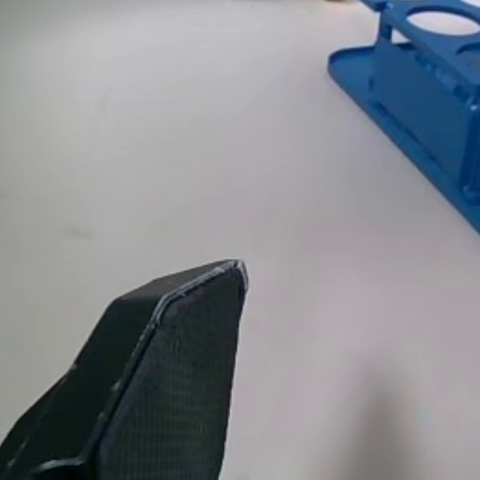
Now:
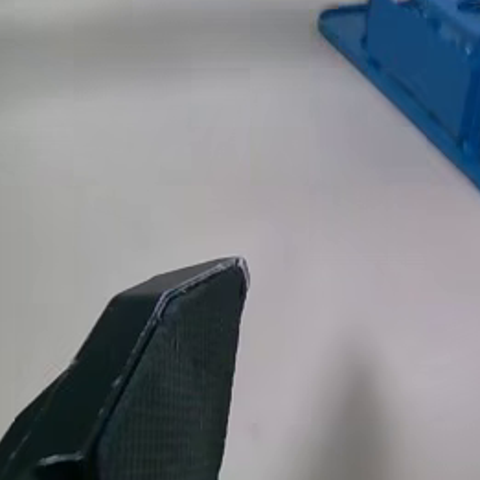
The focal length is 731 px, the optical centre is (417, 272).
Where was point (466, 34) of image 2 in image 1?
[465, 81]
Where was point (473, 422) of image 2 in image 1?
[466, 467]
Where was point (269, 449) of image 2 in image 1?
out of view
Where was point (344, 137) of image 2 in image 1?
[348, 179]
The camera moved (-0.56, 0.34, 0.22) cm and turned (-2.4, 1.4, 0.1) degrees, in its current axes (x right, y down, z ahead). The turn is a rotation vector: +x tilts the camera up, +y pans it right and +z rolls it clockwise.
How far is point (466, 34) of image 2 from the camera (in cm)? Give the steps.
Match in image 1: (465, 81)
Lens distortion: small
Corrected for the turn = (465, 81) rotated by (2.4, -1.4, -0.1) degrees = (447, 48)
Shift in x = 447 - 466 = -19 px
Pixels from centre = 447 - 417 = 30 px
Depth = (focal length * move right - pixels from centre * move ahead) / shift = (731 * (-0.56) - 30 * 0.22) / (-19) = (-409.36 - 6.6) / (-19) = -415.96 / (-19) = 21.9 cm
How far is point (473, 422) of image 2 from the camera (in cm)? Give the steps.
Match in image 1: (466, 467)
Lens distortion: small
Corrected for the turn = (466, 467) rotated by (2.4, -1.4, -0.1) degrees = (448, 434)
Shift in x = 448 - 473 = -25 px
Pixels from centre = 448 - 417 = 31 px
Depth = (focal length * move right - pixels from centre * move ahead) / shift = (731 * (-0.56) - 31 * 0.22) / (-25) = (-409.36 - 6.82) / (-25) = -416.18 / (-25) = 16.6 cm
